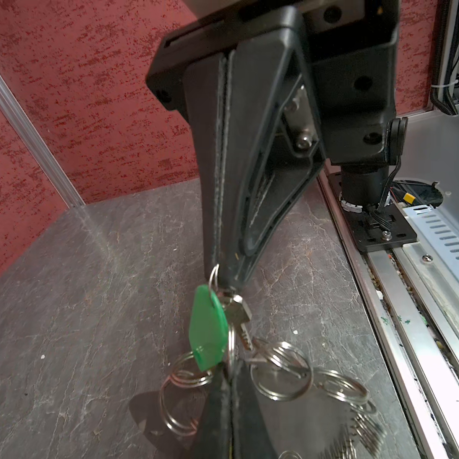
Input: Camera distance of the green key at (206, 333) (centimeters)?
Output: Approximately 9.7 cm
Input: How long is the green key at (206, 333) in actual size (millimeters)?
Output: Approximately 31 mm
